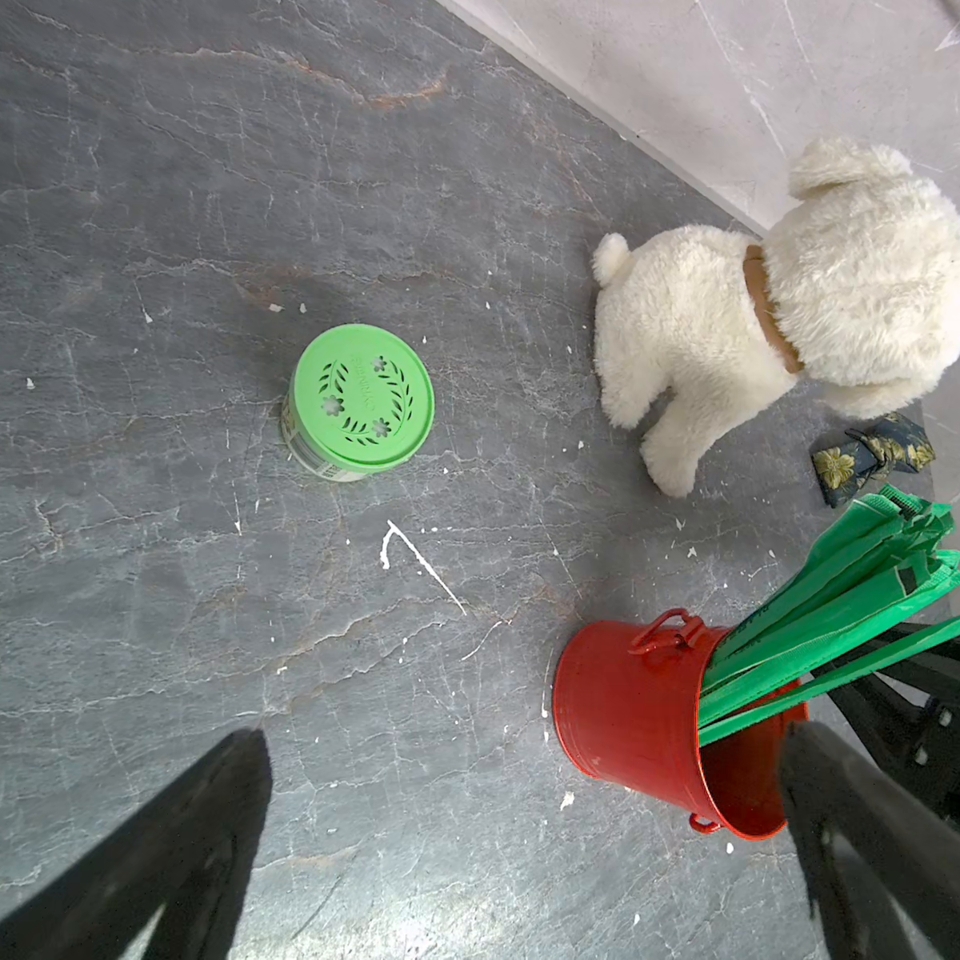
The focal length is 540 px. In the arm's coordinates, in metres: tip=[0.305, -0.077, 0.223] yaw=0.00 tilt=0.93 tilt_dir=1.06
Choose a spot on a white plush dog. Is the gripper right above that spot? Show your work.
White plush dog: at (800, 316)
Spot straight below the gripper: (292, 687)
Gap right in the picture ≈ 0.235 m
Gap up in the picture ≈ 0.193 m
Picture right, in the arm's axes = (cos(yaw), sin(yaw)) = (cos(0.00), sin(0.00)) = (1.000, 0.000)
Picture up, in the arm's axes = (-sin(yaw), cos(yaw)) = (0.000, 1.000)
Move = gap right × picture right + gap up × picture up = 0.235 × (1.000, 0.000) + 0.193 × (0.000, 1.000) = (0.235, 0.193) m
Target = tip + move = (0.305, -0.077) + (0.235, 0.193) = (0.540, 0.116) m
Distance to move = √(0.235² + 0.193²) = 0.304 m
Lined up (within 0.02 m)? 0.304 ≥ 0.02, so no
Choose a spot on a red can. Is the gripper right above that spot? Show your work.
Red can: at (624, 714)
Spot straight below the gripper: (292, 687)
Gap right in the picture ≈ 0.155 m
Gap up in the picture ≈ -0.016 m
Picture right, in the arm's axes = (cos(yaw), sin(yaw)) = (cos(0.00), sin(0.00)) = (1.000, 0.000)
Picture up, in the arm's axes = (-sin(yaw), cos(yaw)) = (0.000, 1.000)
Move = gap right × picture right + gap up × picture up = 0.155 × (1.000, 0.000) + (-0.016) × (0.000, 1.000) = (0.155, -0.016) m
Target = tip + move = (0.305, -0.077) + (0.155, -0.016) = (0.460, -0.093) m
Distance to move = √(0.155² + (-0.016)²) = 0.156 m
Lined up (within 0.02 m)? 0.156 ≥ 0.02, so no
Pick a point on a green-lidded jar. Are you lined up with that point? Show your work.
Green-lidded jar: at (362, 403)
Spot straight below the gripper: (292, 687)
Gap right in the picture ≈ 0.006 m
Gap up in the picture ≈ 0.120 m
Picture right, in the arm's axes = (cos(yaw), sin(yaw)) = (cos(0.00), sin(0.00)) = (1.000, 0.000)
Picture up, in the arm's axes = (-sin(yaw), cos(yaw)) = (0.000, 1.000)
Move = gap right × picture right + gap up × picture up = 0.006 × (1.000, 0.000) + 0.120 × (0.000, 1.000) = (0.006, 0.120) m
Target = tip + move = (0.305, -0.077) + (0.006, 0.120) = (0.311, 0.043) m
Distance to move = √(0.006² + 0.120²) = 0.120 m
Lined up (within 0.02 m)? 0.120 ≥ 0.02, so no
